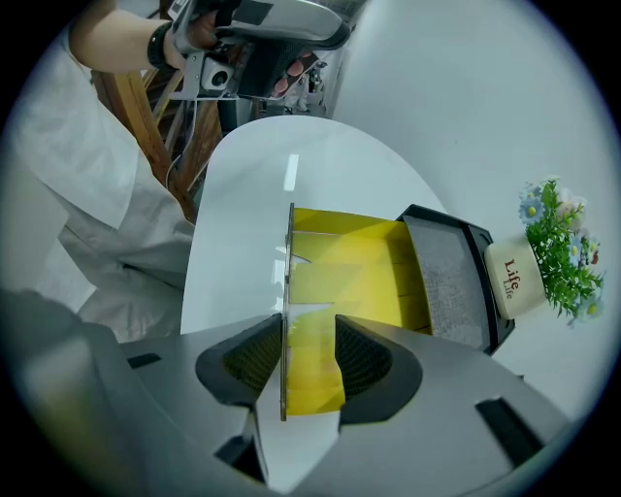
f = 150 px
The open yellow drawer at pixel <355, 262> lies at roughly 176 millimeters from the camera.
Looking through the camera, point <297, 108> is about 2198 millimeters away.
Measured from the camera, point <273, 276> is 170 millimeters away.
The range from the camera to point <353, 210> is 241 millimeters.
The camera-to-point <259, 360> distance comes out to 74 millimeters.
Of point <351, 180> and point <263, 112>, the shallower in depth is point <351, 180>.
